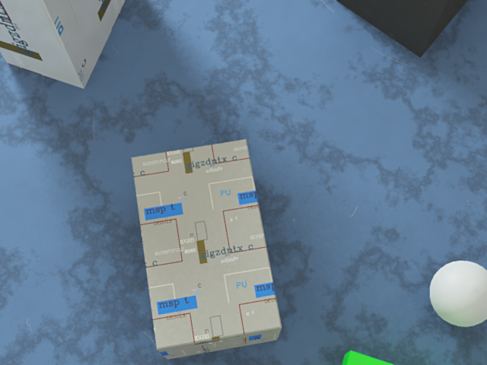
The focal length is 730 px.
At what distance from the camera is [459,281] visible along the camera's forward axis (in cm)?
46.1

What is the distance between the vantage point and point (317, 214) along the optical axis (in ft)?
1.70

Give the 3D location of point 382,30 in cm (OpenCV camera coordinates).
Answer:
(10.8, -11.8, 56.3)

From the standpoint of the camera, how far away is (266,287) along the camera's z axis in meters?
0.43

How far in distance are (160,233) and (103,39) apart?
18.6cm

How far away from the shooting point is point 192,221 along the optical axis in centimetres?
44.9

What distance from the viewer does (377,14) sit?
550 millimetres

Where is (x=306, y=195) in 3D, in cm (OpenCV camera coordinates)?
(4.5, 1.0, 52.2)

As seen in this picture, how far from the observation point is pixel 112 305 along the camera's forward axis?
0.50 m

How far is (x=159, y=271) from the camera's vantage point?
43.8 cm

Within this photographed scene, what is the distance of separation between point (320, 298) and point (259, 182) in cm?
9.4

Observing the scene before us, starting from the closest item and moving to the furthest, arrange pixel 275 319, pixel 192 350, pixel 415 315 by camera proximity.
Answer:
pixel 275 319 < pixel 192 350 < pixel 415 315

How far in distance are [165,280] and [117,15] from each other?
235 mm

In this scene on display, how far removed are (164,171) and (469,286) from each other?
205mm

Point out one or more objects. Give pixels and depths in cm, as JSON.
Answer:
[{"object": "ball", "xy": [460, 293], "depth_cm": 45.8}]

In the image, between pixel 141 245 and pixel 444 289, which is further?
pixel 141 245

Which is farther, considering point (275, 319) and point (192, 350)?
point (192, 350)

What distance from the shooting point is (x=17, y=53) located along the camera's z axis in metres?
0.53
